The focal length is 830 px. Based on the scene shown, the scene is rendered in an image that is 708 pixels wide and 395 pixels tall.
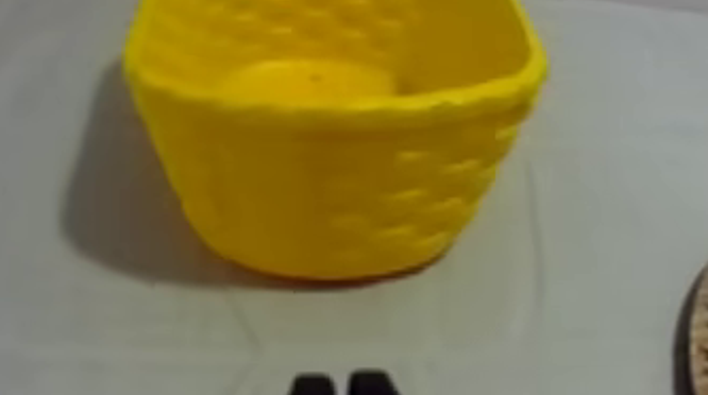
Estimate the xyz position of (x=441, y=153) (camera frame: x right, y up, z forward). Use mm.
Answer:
(37, 19, 353)

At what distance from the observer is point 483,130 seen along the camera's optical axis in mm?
355

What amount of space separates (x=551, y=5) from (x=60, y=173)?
1.498ft

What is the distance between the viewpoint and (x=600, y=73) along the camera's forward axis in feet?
2.035

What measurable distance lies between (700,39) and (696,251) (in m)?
0.321

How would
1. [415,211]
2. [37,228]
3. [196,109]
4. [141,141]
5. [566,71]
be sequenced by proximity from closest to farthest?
1. [196,109]
2. [415,211]
3. [37,228]
4. [141,141]
5. [566,71]

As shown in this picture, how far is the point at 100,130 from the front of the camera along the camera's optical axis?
0.507 metres

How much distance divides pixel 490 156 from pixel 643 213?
0.509 feet

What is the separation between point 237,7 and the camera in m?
0.504

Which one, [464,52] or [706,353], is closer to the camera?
[706,353]

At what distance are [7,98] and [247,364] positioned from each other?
29.4 centimetres

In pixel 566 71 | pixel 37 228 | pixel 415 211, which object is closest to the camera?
pixel 415 211

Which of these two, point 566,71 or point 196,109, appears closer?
point 196,109

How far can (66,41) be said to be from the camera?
60.1 cm

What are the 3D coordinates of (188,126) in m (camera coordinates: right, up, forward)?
(-0.069, 0.030, 0.340)

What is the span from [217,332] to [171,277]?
46mm

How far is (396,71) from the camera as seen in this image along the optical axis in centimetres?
54.2

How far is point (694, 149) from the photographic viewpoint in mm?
539

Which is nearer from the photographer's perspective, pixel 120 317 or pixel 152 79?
pixel 152 79

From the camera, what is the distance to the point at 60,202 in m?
0.449

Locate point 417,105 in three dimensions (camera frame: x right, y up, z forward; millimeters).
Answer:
(26, 37, 332)

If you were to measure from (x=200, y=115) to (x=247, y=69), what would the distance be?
0.657 ft

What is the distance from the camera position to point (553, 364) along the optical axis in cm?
37.7
